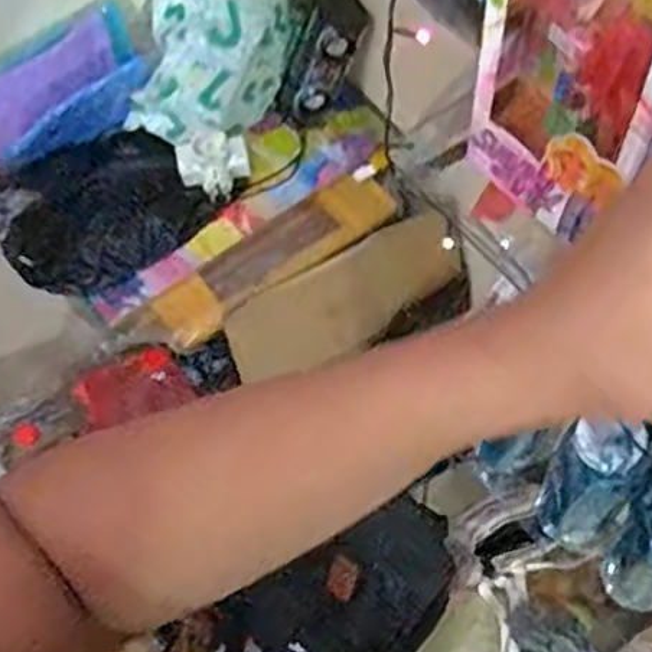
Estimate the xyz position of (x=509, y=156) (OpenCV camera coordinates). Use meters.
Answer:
(0.138, -0.123, 0.656)

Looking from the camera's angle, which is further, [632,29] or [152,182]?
[152,182]

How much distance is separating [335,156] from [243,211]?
15.5cm

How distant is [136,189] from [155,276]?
0.395ft

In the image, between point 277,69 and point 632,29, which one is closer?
point 632,29

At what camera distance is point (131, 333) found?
3.786 ft

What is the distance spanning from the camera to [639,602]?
842mm

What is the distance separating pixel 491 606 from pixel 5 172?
0.976 m

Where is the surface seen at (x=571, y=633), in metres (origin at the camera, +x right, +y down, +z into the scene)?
(0.403, 0.505, 1.339)

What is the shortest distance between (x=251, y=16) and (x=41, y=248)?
16.14 inches

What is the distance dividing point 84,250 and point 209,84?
28.1 centimetres

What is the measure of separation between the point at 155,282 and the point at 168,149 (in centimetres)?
18.1

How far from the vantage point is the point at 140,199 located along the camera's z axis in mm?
1217

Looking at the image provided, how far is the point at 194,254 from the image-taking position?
1.183 metres

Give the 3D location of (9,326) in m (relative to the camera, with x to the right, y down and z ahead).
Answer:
(-0.555, 0.010, 1.615)

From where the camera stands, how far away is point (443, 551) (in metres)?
1.374

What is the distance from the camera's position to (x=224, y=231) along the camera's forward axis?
1198mm

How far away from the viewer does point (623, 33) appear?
52.4cm

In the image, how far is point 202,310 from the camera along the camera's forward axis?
1.160m

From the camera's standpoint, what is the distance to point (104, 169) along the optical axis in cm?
122.7
